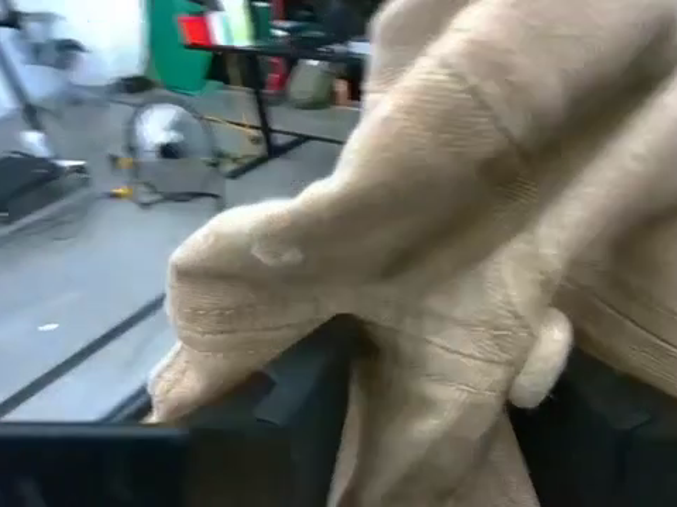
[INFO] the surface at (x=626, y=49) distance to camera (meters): 0.07
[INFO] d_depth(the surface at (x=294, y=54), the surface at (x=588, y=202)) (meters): 2.30
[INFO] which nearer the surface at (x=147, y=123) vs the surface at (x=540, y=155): surface at (x=540, y=155)
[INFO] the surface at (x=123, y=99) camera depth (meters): 4.41
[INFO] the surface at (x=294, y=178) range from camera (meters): 3.03
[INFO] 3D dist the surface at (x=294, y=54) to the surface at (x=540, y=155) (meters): 2.52
